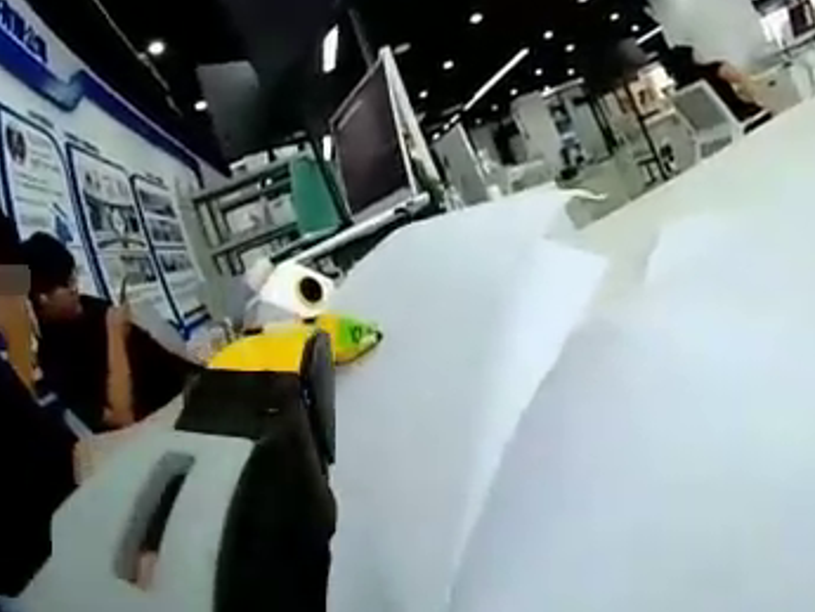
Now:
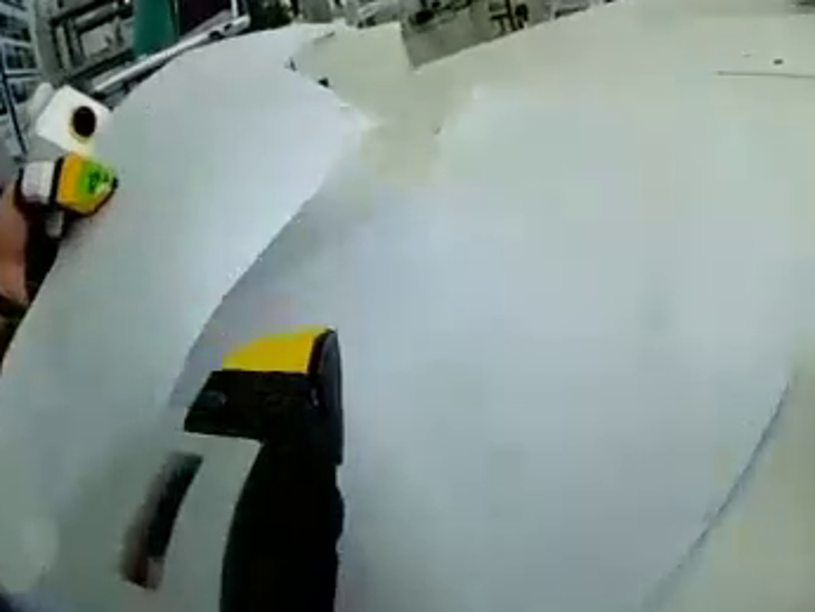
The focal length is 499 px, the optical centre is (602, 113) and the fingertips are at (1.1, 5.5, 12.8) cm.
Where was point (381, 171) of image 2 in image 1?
[611, 309]
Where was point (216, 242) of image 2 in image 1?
[491, 383]
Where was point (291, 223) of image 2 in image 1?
[557, 362]
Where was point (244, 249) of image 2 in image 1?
[521, 387]
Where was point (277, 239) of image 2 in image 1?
[547, 377]
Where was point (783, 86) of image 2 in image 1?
out of view
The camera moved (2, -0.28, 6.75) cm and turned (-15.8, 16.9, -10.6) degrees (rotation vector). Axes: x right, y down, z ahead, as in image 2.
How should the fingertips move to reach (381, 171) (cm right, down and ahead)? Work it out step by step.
Match in image 1: (611, 309)
Lens distortion: too large to triangulate
Estimated depth ≈ 31.5 cm
Right of the camera ≈ -15.1 cm
Down from the camera ≈ 4.0 cm
Offset = (right, down, depth) - fingertips = (-15.1, 4.0, 31.5) - (1.1, 5.5, 12.8) = (-16.2, -1.5, 18.7) cm
Between the fingers? no
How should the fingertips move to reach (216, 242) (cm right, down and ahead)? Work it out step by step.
Match in image 1: (491, 383)
Lens distortion: too large to triangulate
Estimated depth ≈ 14.2 cm
Right of the camera ≈ -14.6 cm
Down from the camera ≈ 4.9 cm
Offset = (right, down, depth) - fingertips = (-14.6, 4.9, 14.2) - (1.1, 5.5, 12.8) = (-15.7, -0.6, 1.4) cm
Between the fingers? no
